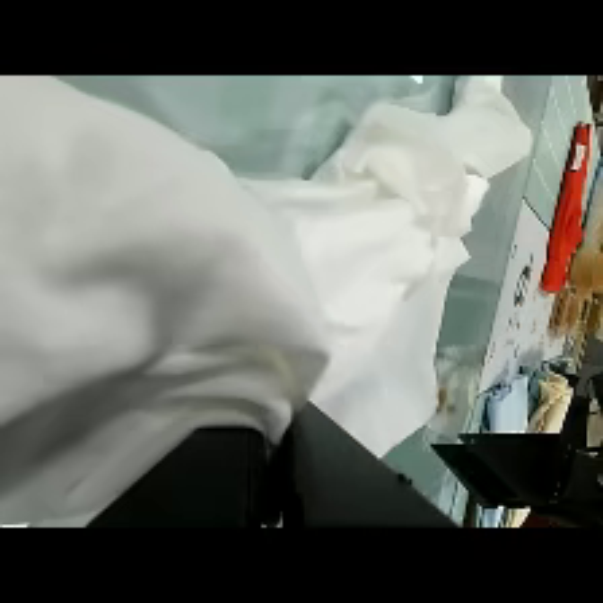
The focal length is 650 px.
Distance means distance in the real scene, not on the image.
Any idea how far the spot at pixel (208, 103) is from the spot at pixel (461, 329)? 0.523 metres
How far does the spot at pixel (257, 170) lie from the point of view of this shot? 0.291 metres
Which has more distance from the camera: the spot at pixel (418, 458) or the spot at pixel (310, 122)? the spot at pixel (418, 458)
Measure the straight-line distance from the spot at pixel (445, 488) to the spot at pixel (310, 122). 0.598 metres
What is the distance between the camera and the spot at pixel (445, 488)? 0.796 metres
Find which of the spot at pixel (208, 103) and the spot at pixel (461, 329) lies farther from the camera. the spot at pixel (461, 329)
